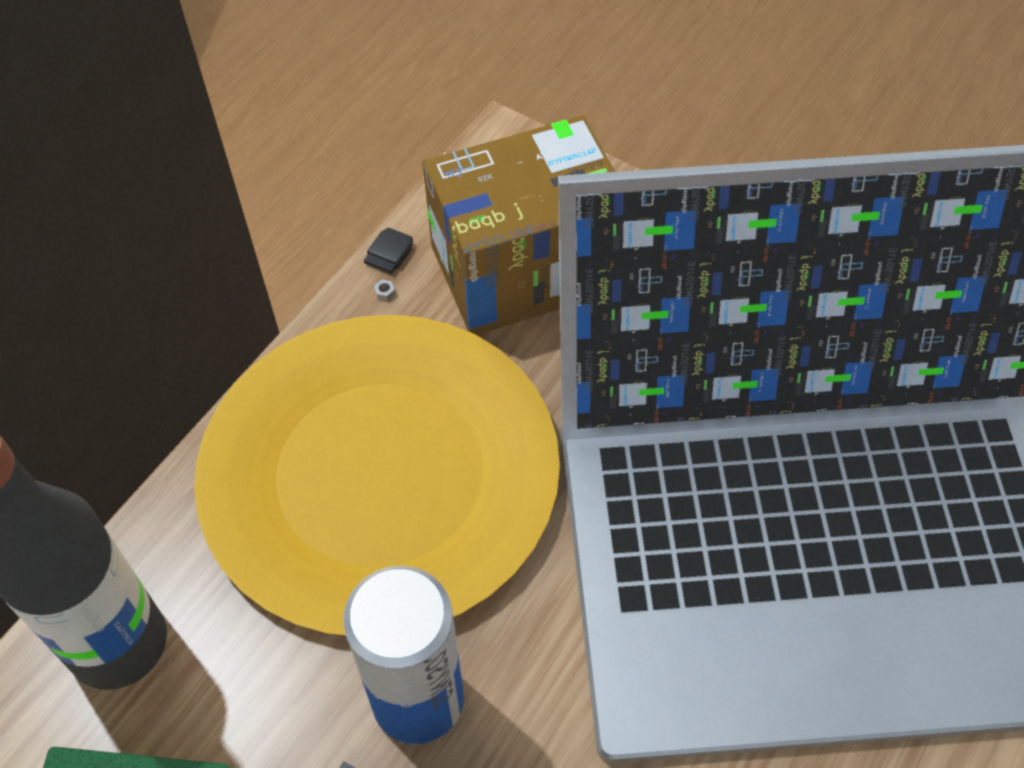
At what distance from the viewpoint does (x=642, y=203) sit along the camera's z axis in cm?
68.0

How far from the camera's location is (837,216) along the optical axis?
694 millimetres

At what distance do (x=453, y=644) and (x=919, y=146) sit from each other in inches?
68.52

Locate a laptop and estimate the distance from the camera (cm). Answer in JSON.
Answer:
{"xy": [796, 449], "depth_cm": 78.1}

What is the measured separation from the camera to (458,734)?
0.699 meters

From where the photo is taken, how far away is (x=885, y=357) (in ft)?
2.500

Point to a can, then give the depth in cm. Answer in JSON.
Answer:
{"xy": [406, 652], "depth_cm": 58.6}

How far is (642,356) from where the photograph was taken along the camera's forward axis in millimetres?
748

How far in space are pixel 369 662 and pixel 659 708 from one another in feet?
0.626

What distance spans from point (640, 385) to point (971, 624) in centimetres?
23.9

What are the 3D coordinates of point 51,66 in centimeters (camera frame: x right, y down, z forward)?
(-39.1, -27.0, 104.4)

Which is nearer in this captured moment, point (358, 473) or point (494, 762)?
point (494, 762)

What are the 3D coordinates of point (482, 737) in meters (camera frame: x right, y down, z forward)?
(-0.017, 0.201, 0.698)

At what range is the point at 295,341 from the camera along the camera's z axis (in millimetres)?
828

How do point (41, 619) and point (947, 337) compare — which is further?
point (947, 337)

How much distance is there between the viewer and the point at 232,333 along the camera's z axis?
149.8cm

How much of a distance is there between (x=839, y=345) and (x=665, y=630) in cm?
20.4

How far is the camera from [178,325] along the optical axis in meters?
1.390

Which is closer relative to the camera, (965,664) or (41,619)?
(41,619)
